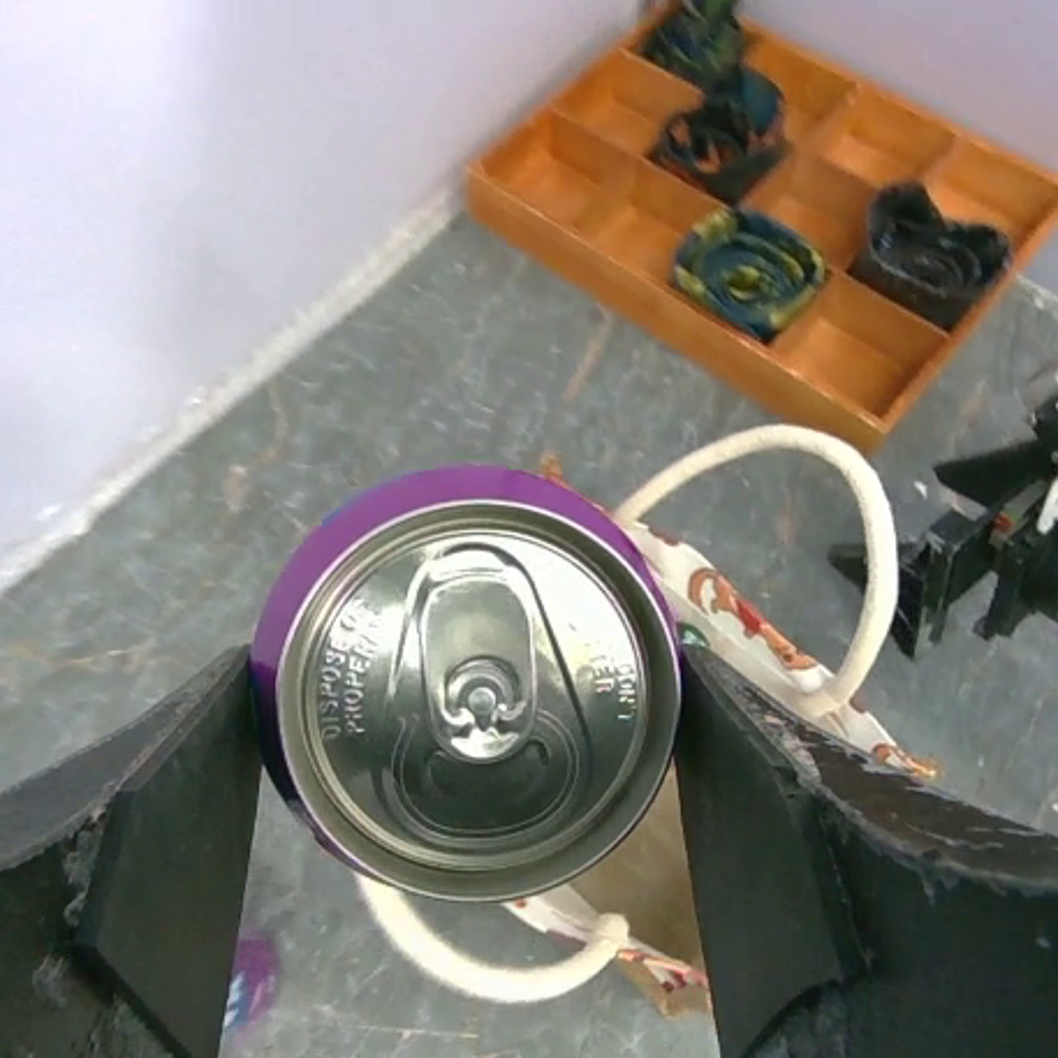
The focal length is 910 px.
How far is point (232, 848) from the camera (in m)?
0.117
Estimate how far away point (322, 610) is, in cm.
12.0
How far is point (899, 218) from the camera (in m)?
0.594
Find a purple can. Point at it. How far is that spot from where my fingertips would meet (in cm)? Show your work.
Where the fingertips would meet: pixel (469, 659), depth ≈ 14.9 cm
Purple can: pixel (466, 670), depth ≈ 12.1 cm
Ahead = object depth − fingertip depth = 12.1 − 14.9 = -2.8 cm
Right of the fingertips ≈ 0.0 cm
Down from the fingertips ≈ -0.2 cm
Distance = √(ahead² + right² + down²) = √((-2.8)² + 0.0² + (-0.2)²) = 2.8 cm
